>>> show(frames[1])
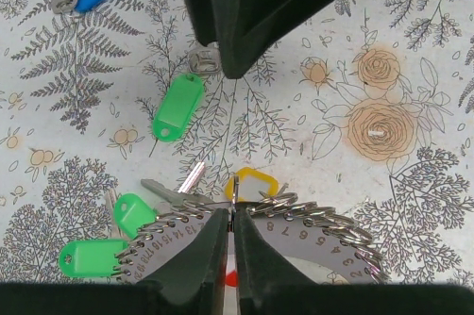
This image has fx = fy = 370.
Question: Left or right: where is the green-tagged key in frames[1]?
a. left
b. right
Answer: a

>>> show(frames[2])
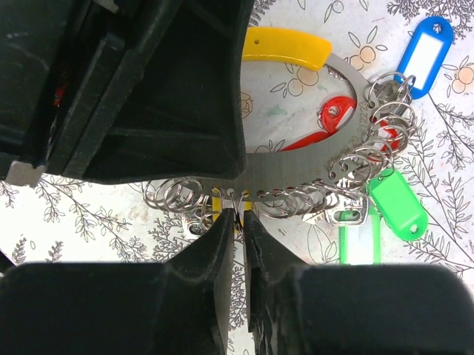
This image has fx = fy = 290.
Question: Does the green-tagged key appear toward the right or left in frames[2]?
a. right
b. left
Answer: a

